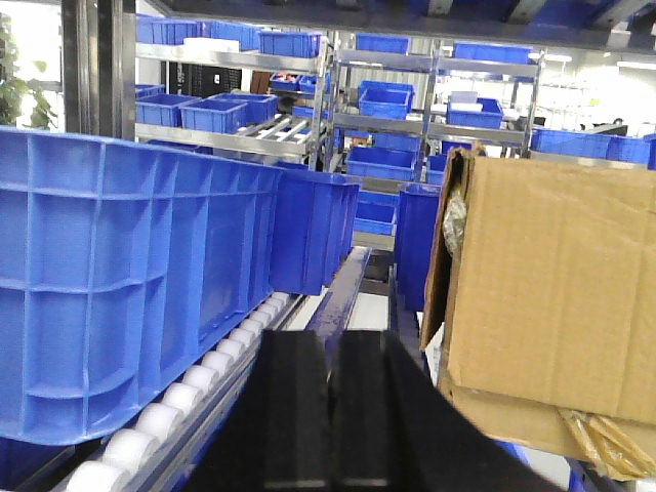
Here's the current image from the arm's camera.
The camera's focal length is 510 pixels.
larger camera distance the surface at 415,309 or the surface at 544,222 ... surface at 415,309
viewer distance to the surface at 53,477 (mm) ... 310
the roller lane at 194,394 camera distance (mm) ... 380
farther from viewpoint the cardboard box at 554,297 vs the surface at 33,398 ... cardboard box at 554,297
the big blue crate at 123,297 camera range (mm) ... 299
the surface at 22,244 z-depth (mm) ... 268
